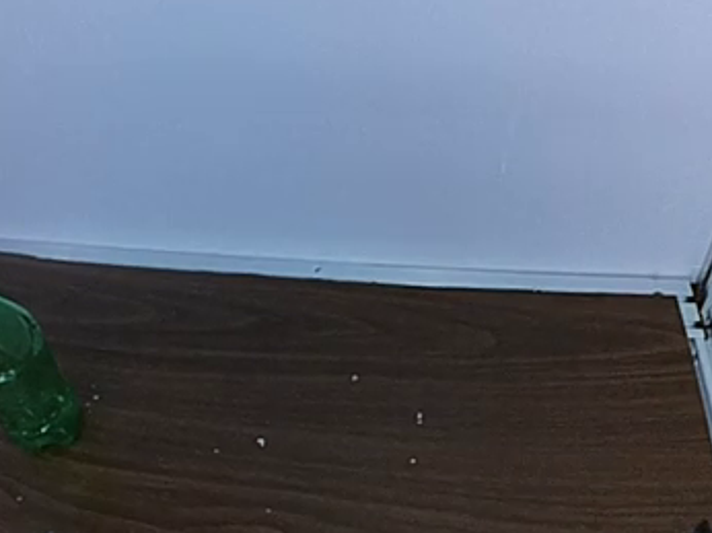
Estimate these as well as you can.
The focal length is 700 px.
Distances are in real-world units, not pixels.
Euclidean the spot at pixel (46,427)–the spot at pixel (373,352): 248 millimeters
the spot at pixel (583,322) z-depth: 548 millimeters
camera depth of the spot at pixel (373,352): 533 millimeters
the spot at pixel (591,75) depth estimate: 465 millimeters
